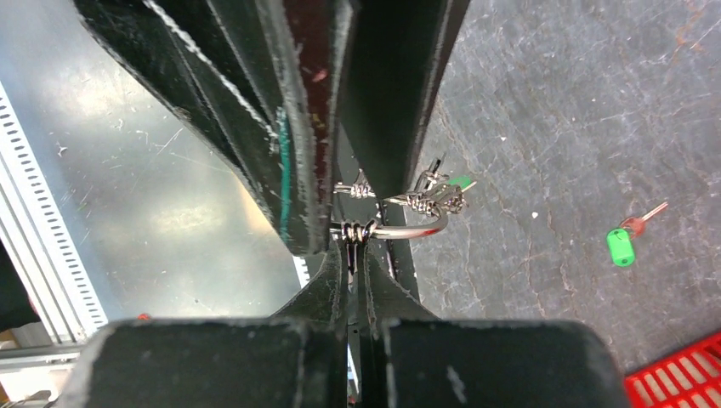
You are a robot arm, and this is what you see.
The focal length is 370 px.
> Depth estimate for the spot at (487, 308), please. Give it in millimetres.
472 millimetres
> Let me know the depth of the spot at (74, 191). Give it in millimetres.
519 millimetres
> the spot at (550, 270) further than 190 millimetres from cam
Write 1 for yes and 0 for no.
1
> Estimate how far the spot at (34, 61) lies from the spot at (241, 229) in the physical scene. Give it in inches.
13.4 inches
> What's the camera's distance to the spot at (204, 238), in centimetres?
50.5 centimetres
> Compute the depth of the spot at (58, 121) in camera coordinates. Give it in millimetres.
490 millimetres
